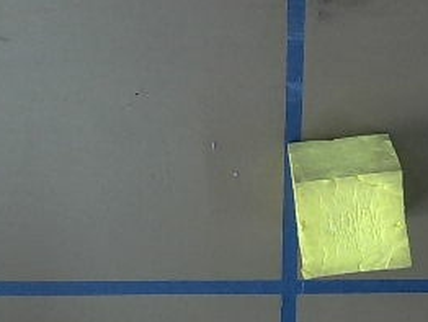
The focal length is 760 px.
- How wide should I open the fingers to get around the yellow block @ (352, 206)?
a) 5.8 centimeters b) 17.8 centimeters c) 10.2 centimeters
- a
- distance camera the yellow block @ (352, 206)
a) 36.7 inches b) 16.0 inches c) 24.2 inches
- b
